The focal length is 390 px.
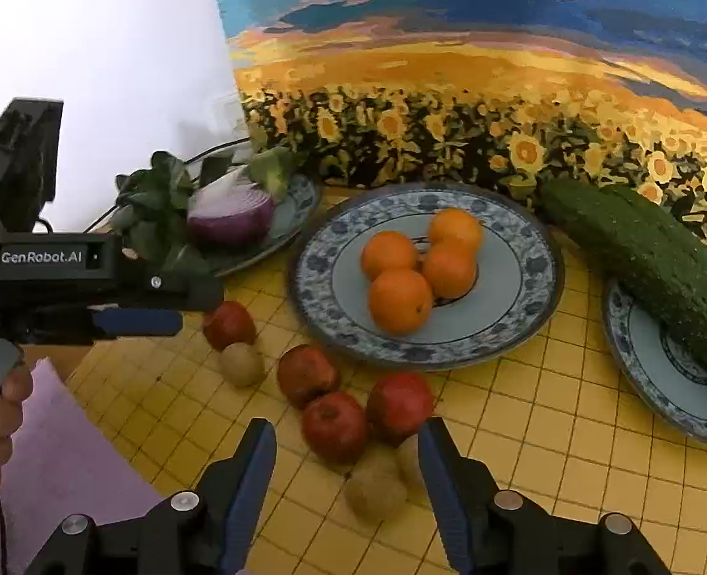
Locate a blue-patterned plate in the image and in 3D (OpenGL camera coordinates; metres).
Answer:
[529, 284], at (0.108, 0.004, -0.220)

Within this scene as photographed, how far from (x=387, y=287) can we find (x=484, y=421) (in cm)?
8.4

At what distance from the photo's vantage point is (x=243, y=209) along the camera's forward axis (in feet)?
0.84

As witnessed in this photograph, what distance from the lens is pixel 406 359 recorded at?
7.52 inches

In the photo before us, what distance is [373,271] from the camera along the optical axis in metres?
0.22

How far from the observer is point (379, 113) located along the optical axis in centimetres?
29.9

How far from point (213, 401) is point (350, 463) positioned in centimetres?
9.1

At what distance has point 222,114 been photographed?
410mm

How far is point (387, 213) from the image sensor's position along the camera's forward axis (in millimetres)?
297

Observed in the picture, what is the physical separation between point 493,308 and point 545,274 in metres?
0.04

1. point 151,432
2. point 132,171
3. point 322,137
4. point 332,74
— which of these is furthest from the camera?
point 132,171

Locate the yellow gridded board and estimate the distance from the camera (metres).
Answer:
(566,440), 0.154 metres

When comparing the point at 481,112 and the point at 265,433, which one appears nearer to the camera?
the point at 265,433

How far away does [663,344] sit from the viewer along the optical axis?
173 mm

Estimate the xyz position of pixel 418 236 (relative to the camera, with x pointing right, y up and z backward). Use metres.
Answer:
(0.047, 0.037, -0.275)

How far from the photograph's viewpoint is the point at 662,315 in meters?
0.16

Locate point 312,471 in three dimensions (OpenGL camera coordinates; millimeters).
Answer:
(-20, -87, -168)

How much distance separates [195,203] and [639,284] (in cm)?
30.3

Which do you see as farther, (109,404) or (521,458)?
(109,404)
